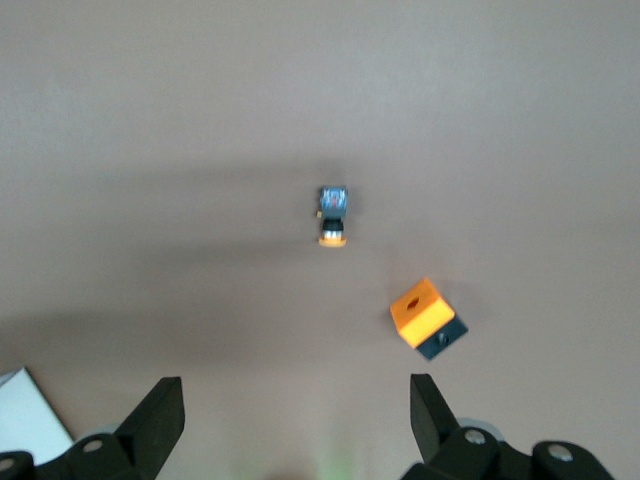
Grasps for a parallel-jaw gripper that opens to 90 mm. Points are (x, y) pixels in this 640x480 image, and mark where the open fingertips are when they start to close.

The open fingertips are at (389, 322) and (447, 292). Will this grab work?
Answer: Yes

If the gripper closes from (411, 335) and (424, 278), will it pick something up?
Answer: No

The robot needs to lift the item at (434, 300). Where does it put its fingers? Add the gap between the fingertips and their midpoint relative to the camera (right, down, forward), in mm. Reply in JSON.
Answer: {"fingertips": [[392, 325], [449, 297]], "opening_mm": 86, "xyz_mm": [134, 96, 529]}

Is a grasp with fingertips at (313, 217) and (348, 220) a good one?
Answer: Yes

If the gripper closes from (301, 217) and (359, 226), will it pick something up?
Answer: Yes

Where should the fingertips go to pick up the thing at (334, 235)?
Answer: [[311, 214], [352, 214]]

